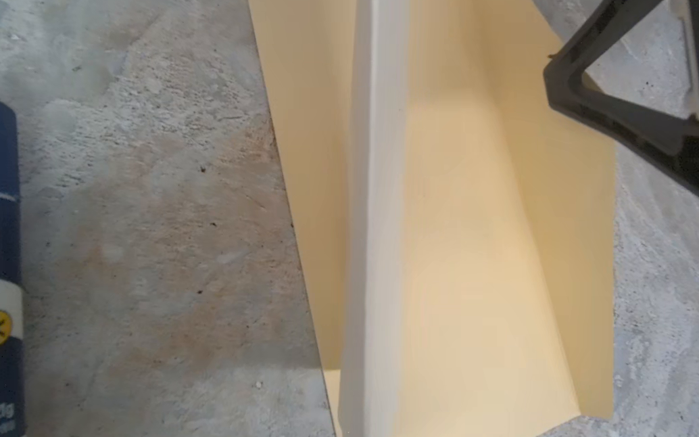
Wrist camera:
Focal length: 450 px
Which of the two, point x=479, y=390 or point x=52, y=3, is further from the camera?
point x=479, y=390
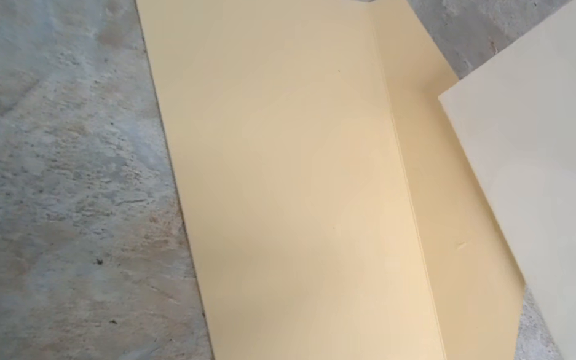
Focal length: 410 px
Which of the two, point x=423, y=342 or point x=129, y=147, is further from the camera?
point x=423, y=342
